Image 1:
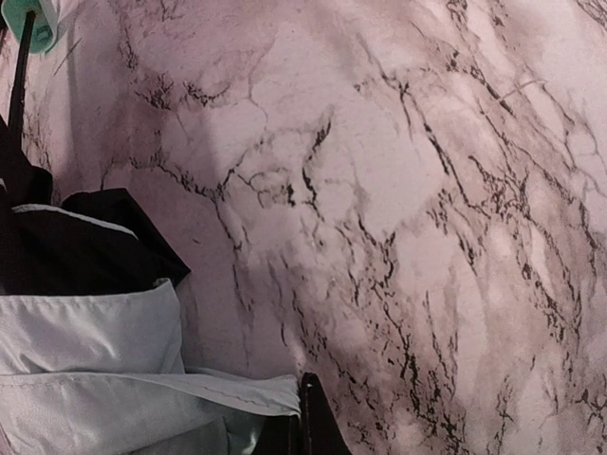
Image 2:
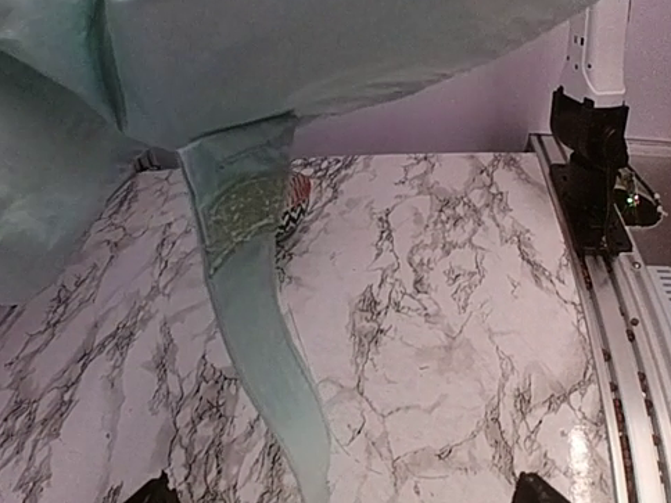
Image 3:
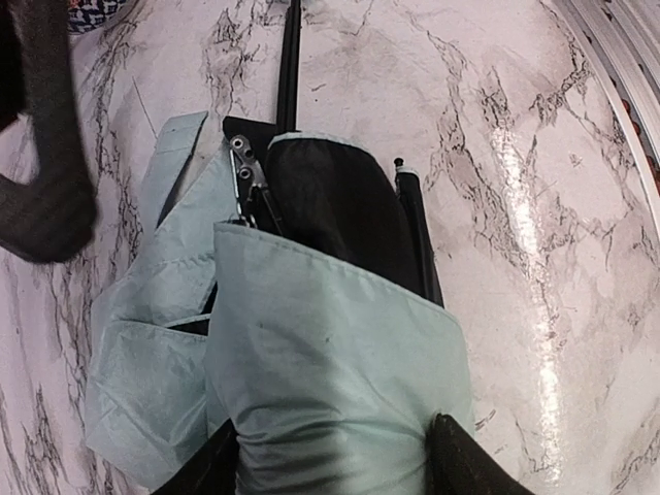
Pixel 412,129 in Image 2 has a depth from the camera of 0.744 meters.
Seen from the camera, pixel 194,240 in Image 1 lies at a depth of 0.110 meters.
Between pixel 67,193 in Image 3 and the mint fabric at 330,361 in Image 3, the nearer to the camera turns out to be pixel 67,193 in Image 3.
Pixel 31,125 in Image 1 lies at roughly 0.149 meters from the camera.
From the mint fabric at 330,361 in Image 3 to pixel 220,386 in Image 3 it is 0.028 meters.
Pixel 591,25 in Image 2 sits 0.382 meters from the camera.
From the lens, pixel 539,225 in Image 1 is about 0.080 meters away.
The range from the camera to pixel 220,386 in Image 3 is 0.075 meters.
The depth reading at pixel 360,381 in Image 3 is 0.071 meters.
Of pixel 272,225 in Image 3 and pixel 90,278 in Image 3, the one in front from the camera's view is pixel 272,225 in Image 3.
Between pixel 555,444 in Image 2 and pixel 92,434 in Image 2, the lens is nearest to pixel 555,444 in Image 2.
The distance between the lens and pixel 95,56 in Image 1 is 0.135 meters.
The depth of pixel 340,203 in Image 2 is 0.619 meters.
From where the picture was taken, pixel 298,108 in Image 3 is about 0.166 meters away.
